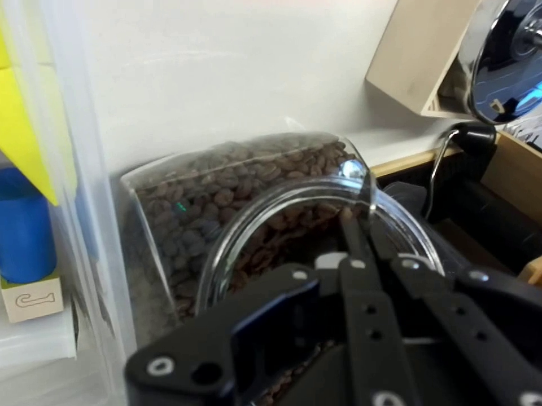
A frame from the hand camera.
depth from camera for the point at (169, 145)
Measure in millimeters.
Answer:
270 millimetres
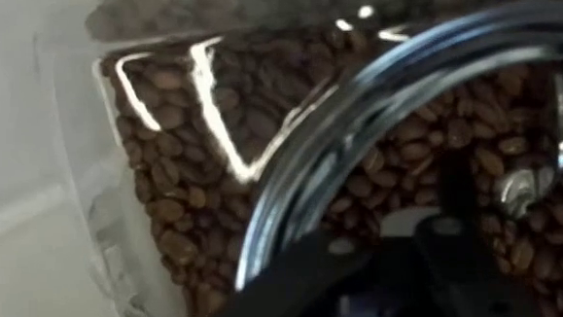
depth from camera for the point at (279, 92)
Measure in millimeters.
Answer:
146 millimetres
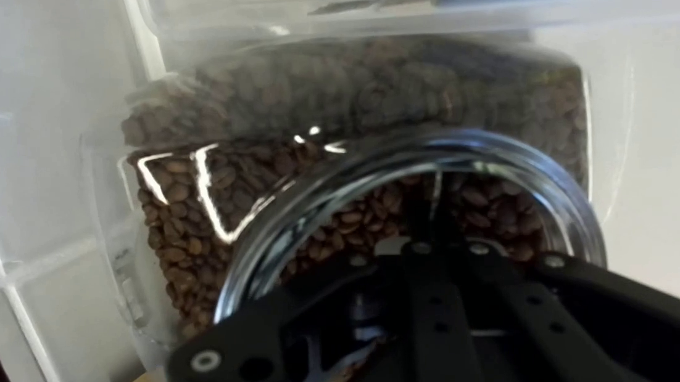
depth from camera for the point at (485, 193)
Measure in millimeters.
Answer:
156 millimetres
